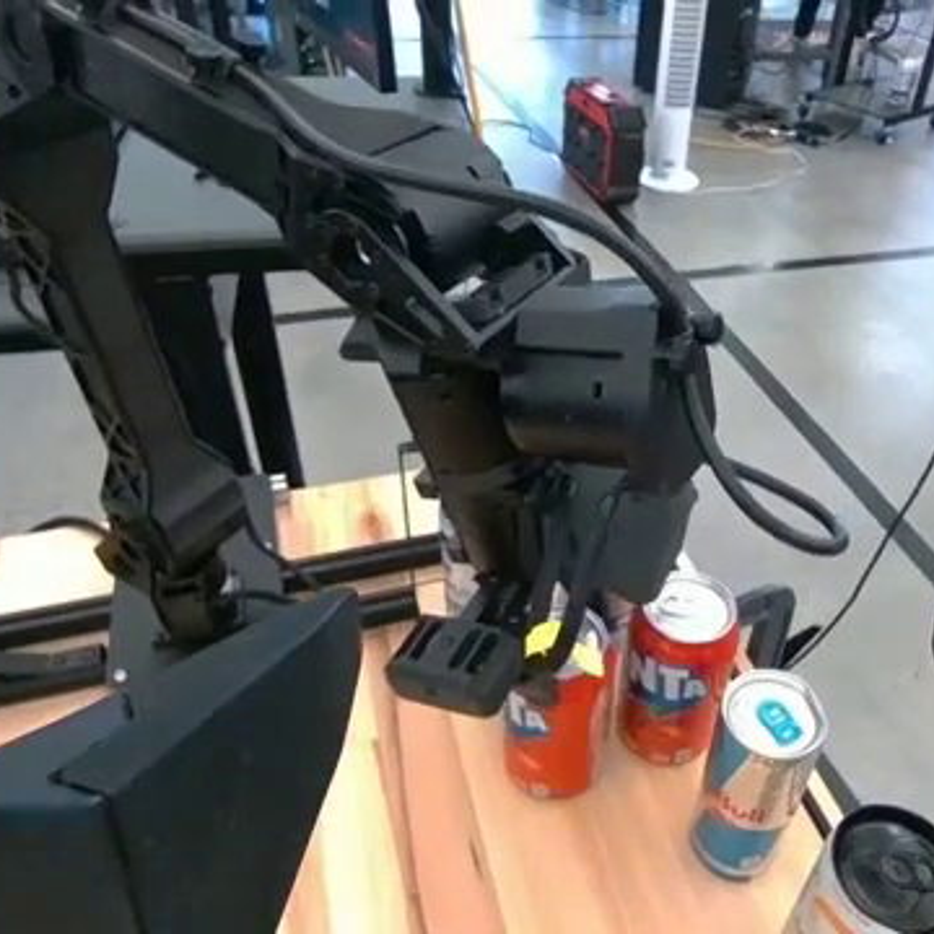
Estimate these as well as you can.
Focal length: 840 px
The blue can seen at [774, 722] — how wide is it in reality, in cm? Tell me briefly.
Probably around 5.0 cm.
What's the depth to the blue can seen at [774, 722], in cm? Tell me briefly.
41.6 cm from the camera.
